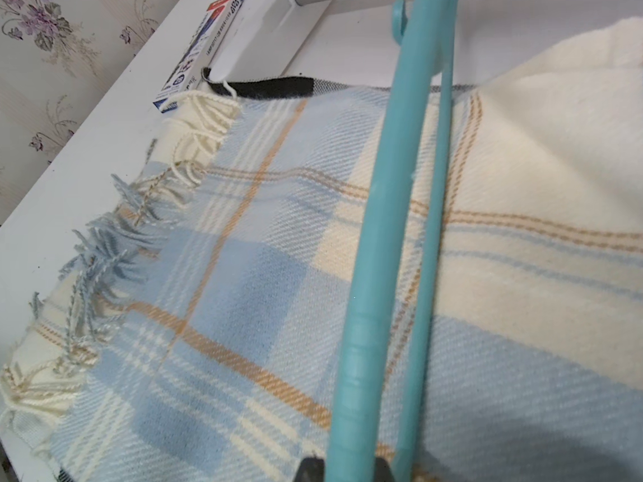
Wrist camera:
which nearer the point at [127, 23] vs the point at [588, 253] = The point at [588, 253]
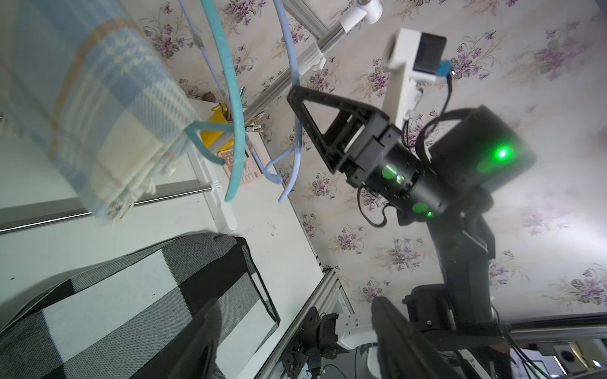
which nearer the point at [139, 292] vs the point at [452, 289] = The point at [452, 289]
